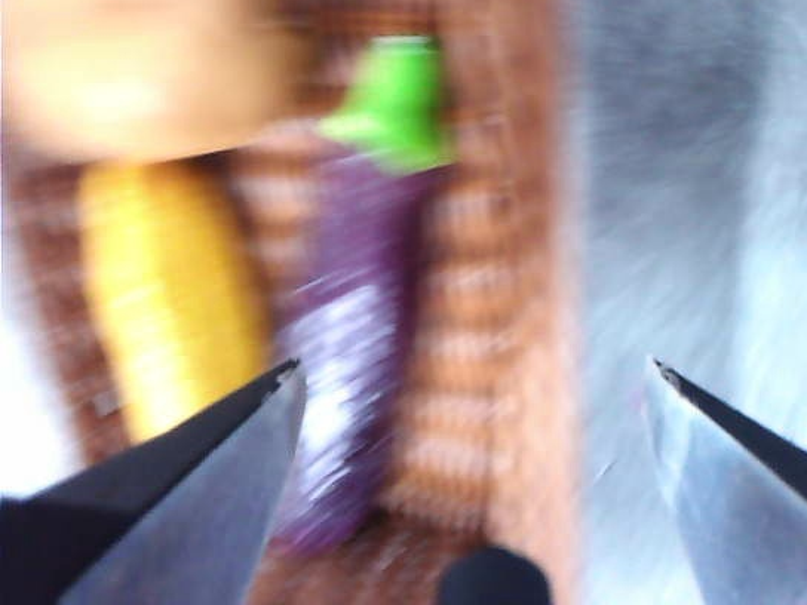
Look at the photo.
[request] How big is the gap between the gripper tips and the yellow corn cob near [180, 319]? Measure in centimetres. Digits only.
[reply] 11.9
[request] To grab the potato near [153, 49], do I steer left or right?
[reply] left
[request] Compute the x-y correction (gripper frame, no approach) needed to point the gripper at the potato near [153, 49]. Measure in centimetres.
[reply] left: 7.1, then up: 6.0
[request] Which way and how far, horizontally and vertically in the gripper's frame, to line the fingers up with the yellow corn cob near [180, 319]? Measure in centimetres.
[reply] left: 9.4, then down: 2.3
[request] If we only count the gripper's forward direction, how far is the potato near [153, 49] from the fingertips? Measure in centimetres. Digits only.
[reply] 3.4
